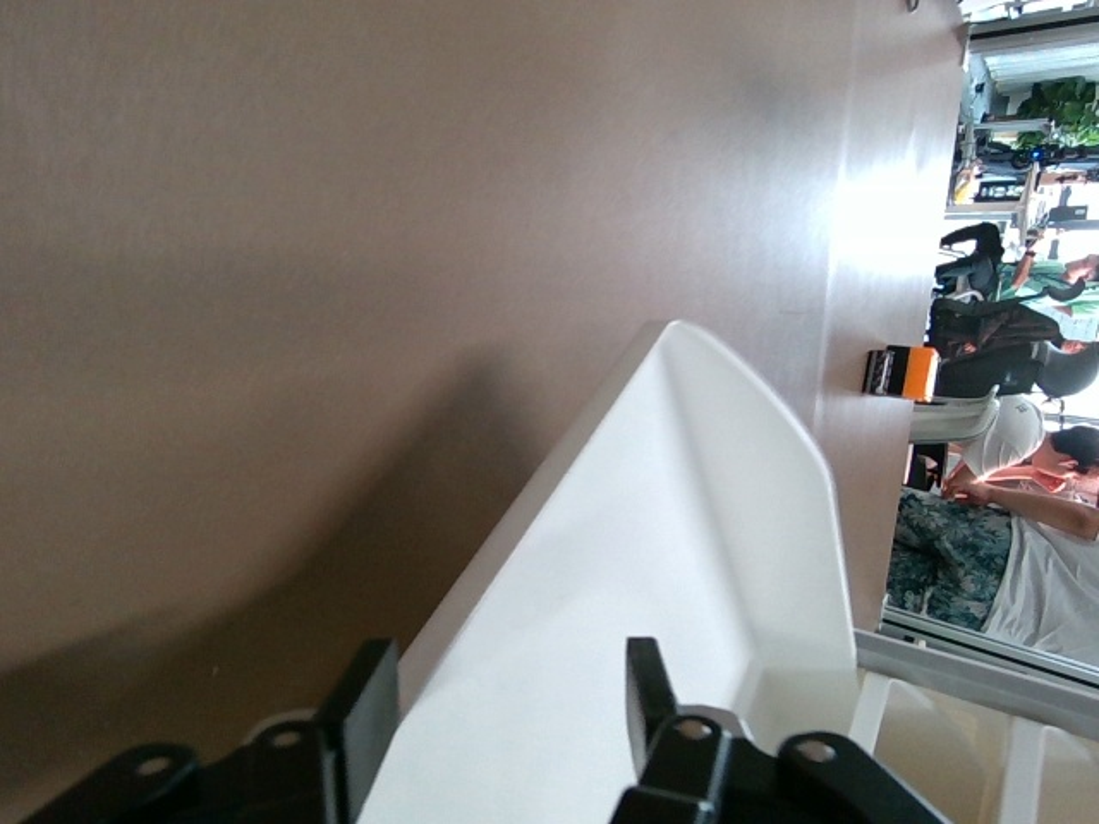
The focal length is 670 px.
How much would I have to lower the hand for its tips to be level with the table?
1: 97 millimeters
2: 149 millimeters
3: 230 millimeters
1: 97 millimeters
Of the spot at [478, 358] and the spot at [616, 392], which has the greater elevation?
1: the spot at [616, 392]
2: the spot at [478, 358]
1: the spot at [616, 392]
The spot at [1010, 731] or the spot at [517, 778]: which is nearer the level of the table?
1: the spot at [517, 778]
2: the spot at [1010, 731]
1: the spot at [517, 778]
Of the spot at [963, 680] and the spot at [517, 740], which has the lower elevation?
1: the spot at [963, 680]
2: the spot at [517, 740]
2: the spot at [517, 740]
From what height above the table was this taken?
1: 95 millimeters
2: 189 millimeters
2: 189 millimeters
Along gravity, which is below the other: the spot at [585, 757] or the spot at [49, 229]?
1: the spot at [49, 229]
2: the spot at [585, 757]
1: the spot at [49, 229]
